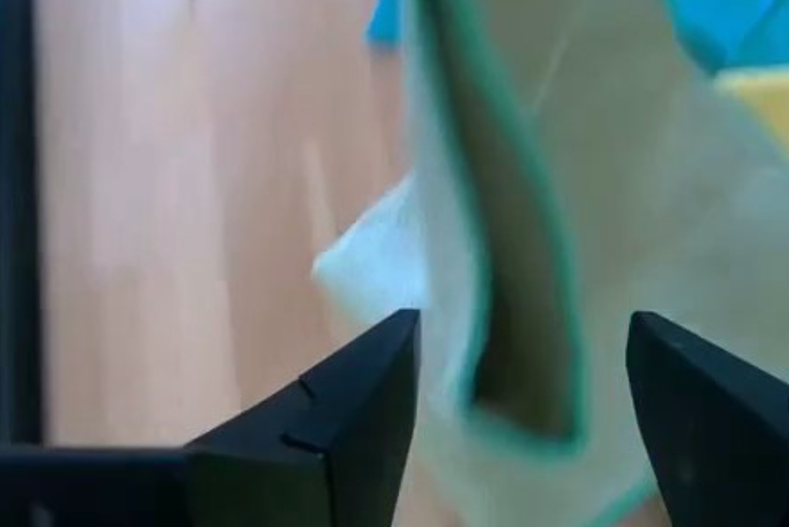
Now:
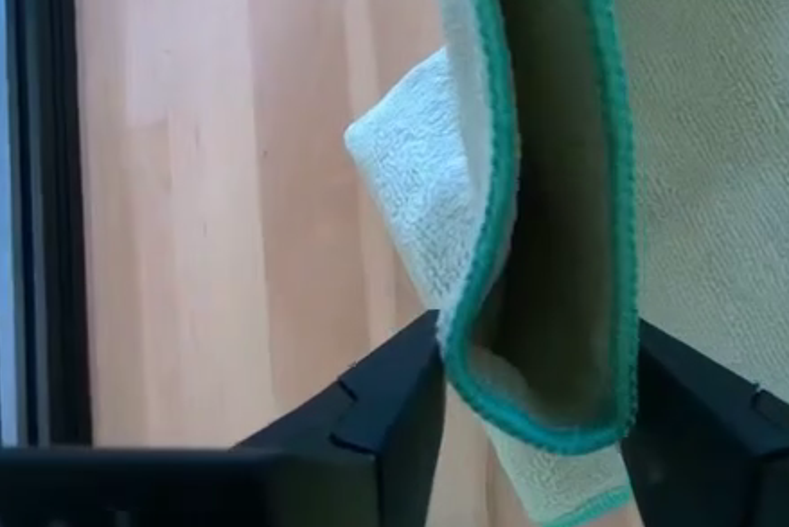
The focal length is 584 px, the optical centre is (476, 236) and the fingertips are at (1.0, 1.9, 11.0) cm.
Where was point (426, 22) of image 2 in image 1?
[374, 173]
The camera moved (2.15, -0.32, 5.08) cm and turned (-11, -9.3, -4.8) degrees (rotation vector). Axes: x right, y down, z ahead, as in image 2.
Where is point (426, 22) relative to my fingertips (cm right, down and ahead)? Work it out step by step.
Match in image 1: (374, 173)
Lens distortion: small
With the camera's turn undone = (374, 173) rotated by (11, 9.3, 4.8) degrees = (478, 53)
Parallax in x = 478 - 426 = 52 px
Pixels from centre = 478 - 476 = 2 px
Depth = (focal length * move right - pixels from centre * move ahead) / parallax = (584 * 2.15 - 2 * 5.08) / 52 = (1255.6 - 10.16) / 52 = 1245.44 / 52 = 24.0 cm
Right of the camera = (x - centre x) * depth / focal length = (426 - 476) * 24.0 / 584 = -2.1 cm
Down from the camera = (y - centre y) * depth / focal length = (22 - 236) * 24.0 / 584 = -8.8 cm
From the fingertips = (right, down, depth) - fingertips = (-2.1, -8.8, 24.0) - (1.0, 1.9, 11.0) = (-3.1, -10.7, 13.0) cm
Between the fingers? no
